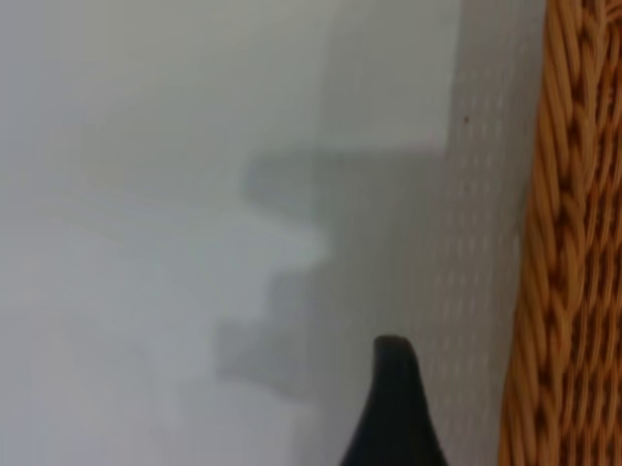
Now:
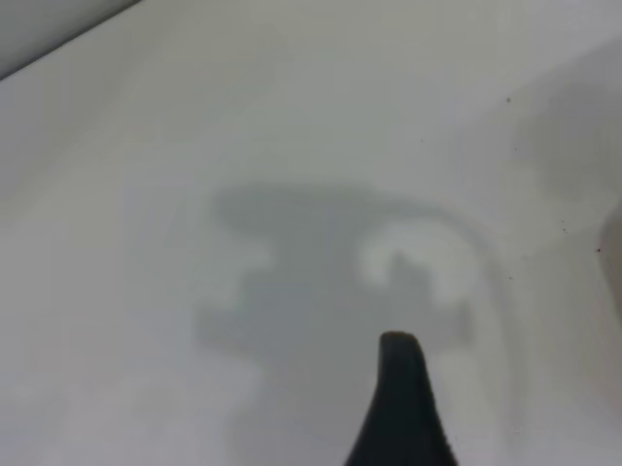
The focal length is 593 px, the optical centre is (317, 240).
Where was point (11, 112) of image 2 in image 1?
out of view
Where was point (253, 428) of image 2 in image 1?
out of view
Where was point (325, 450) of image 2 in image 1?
out of view
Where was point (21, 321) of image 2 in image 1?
out of view
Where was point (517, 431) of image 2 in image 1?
out of view
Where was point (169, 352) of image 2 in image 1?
out of view
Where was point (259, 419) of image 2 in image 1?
out of view
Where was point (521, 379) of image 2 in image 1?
out of view
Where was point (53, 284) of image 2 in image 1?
out of view
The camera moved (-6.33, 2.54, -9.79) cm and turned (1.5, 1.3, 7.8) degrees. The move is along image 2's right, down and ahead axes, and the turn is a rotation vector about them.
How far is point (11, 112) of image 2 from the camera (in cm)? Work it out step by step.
In image 1: out of view, so can't triangulate
Depth ~ 37.8 cm
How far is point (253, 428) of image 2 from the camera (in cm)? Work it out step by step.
In image 1: out of view, so can't triangulate
Depth ~ 36.9 cm
